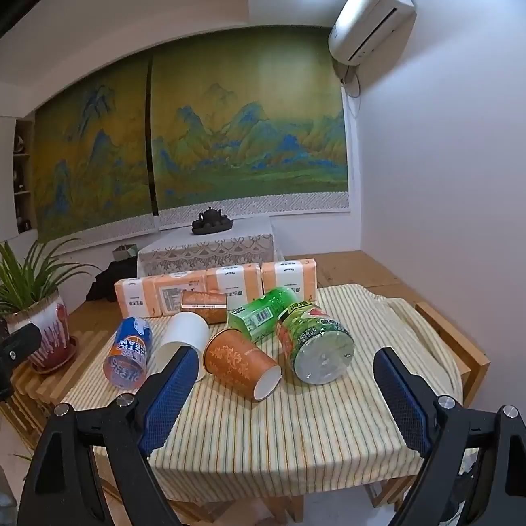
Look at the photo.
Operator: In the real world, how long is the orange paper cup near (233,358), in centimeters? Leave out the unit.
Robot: 10.1
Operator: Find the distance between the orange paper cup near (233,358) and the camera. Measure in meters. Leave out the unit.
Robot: 0.285
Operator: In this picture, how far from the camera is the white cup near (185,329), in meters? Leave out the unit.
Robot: 0.326
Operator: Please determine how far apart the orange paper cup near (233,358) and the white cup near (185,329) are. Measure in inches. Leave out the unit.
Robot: 3.6
